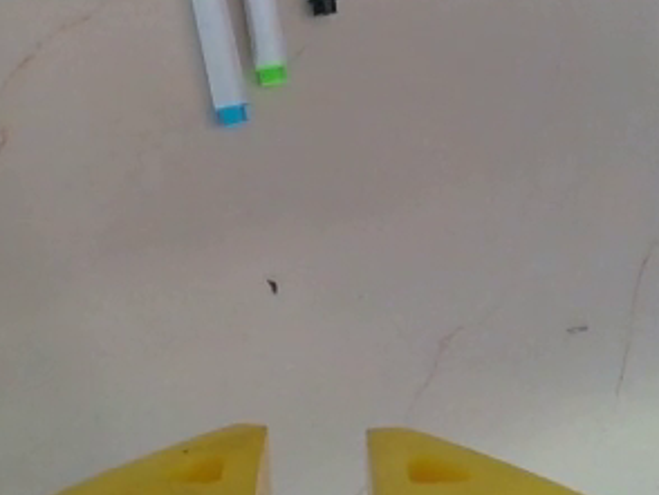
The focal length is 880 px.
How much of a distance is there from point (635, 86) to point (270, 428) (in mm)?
219

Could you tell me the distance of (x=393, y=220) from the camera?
291mm

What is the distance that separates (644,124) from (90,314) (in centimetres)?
25.6

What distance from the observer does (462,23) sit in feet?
1.01

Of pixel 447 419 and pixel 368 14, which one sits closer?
pixel 368 14

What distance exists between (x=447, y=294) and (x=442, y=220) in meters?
0.03

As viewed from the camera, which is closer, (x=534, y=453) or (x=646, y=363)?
(x=534, y=453)

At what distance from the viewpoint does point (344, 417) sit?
0.28 m

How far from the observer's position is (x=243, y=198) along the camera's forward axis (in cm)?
25.6

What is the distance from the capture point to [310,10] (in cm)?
26.7

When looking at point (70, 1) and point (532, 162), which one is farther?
point (532, 162)

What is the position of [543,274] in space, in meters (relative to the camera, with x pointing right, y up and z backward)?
(0.081, -0.010, -0.339)

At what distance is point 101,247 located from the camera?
0.23 meters

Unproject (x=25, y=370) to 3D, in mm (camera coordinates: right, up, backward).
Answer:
(-75, -30, -220)

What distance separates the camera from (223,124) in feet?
0.82

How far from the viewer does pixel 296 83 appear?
10.45 inches

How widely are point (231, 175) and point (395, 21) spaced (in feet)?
0.27

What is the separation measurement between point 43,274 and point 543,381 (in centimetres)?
19.8

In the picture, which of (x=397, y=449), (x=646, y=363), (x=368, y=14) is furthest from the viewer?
(x=646, y=363)

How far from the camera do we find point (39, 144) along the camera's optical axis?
0.22 m

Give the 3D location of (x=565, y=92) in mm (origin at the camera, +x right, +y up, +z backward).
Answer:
(93, 61, -344)

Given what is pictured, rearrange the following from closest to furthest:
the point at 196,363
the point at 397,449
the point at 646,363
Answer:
the point at 397,449 < the point at 196,363 < the point at 646,363

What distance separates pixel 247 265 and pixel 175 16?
0.243 ft
